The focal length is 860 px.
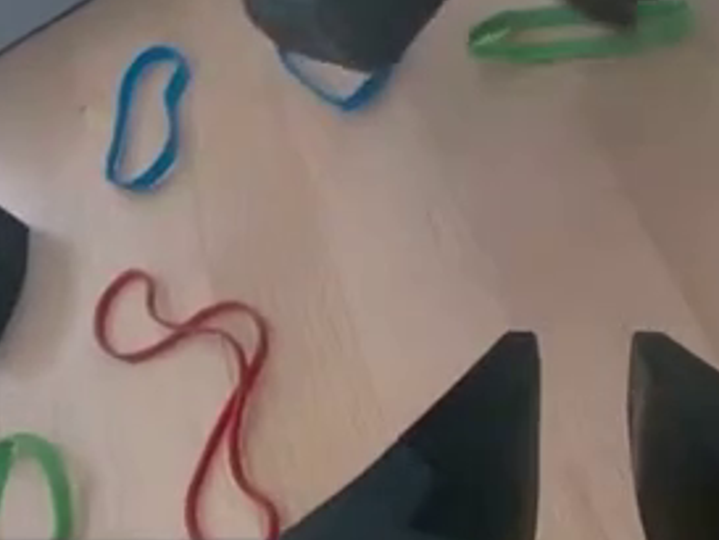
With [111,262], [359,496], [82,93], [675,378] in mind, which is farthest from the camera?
[82,93]

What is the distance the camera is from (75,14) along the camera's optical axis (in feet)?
1.446

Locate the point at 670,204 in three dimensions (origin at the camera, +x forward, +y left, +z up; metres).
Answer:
(0.240, -0.091, 0.019)

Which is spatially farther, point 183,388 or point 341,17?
point 183,388

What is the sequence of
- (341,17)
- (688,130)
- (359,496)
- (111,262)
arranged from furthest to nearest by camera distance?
1. (111,262)
2. (688,130)
3. (341,17)
4. (359,496)

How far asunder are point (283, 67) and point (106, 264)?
0.102 m

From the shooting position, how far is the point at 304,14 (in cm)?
20.6

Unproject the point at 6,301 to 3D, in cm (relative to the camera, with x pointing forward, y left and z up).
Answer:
(35.9, 13.3, -1.2)

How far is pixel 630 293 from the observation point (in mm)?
235

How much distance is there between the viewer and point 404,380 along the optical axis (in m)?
0.260

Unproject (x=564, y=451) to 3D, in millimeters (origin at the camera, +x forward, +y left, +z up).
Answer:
(225, -55, -49)

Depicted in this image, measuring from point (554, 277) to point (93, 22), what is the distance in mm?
284

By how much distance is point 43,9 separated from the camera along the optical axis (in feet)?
1.431

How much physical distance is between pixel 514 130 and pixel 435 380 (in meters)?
0.088

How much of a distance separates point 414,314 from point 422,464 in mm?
198

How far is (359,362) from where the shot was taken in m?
0.270

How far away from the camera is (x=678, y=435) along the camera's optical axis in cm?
8.5

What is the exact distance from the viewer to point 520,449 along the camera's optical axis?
0.076m

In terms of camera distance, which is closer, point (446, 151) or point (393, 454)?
point (393, 454)

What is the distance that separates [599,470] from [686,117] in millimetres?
110

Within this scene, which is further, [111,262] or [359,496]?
[111,262]

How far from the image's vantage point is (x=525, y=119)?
0.279m

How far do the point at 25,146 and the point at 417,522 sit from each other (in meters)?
0.387
